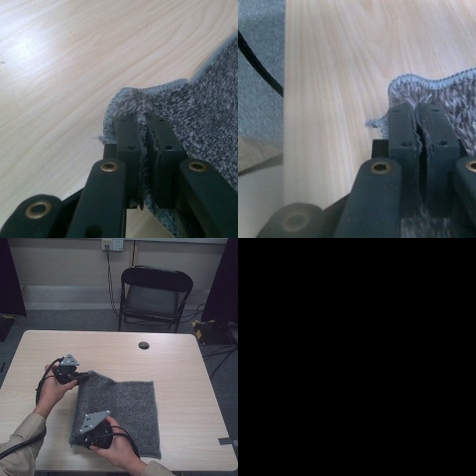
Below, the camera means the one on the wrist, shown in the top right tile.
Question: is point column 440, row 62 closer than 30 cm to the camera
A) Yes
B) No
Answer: A)

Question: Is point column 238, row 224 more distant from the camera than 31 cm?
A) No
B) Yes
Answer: A)

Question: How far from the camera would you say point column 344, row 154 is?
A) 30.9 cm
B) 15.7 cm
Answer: B)

